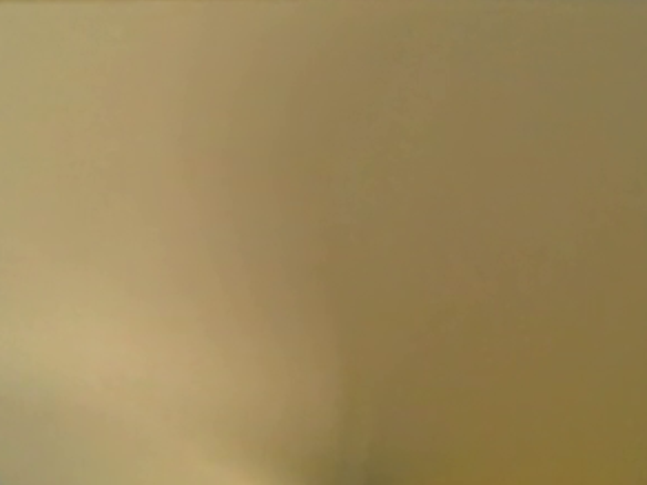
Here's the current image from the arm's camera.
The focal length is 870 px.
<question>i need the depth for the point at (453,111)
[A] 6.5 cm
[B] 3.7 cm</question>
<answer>[A]</answer>
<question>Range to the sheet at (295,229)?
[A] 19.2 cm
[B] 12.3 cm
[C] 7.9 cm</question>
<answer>[C]</answer>
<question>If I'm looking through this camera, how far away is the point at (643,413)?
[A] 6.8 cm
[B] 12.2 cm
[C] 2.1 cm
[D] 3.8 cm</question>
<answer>[A]</answer>
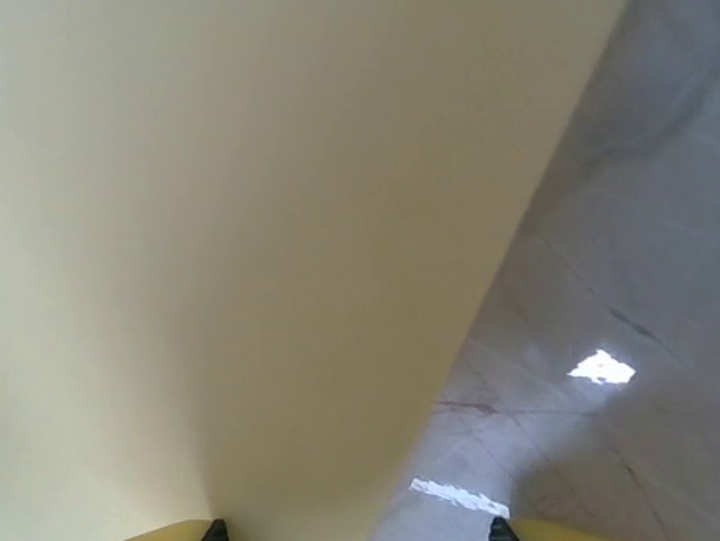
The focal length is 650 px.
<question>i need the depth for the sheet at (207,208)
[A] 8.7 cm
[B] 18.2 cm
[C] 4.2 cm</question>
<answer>[A]</answer>
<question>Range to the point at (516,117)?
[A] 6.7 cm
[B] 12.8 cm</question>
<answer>[A]</answer>
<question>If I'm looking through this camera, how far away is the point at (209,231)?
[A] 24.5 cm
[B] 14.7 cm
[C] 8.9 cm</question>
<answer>[C]</answer>
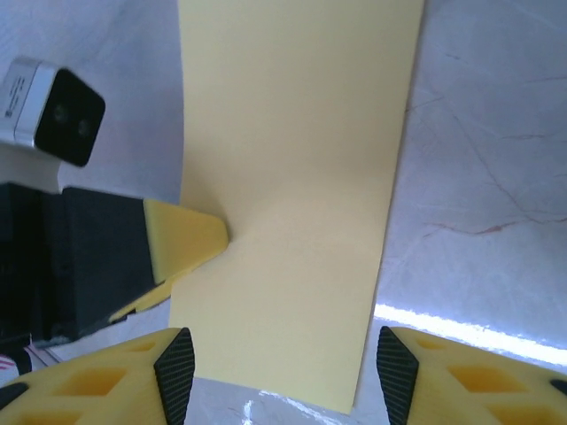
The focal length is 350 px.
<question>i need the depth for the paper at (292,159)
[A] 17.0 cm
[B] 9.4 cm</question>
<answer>[A]</answer>
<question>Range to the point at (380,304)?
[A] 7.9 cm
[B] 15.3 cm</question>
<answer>[B]</answer>
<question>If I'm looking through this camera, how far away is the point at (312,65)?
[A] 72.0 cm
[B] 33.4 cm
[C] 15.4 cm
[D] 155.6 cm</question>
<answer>[C]</answer>
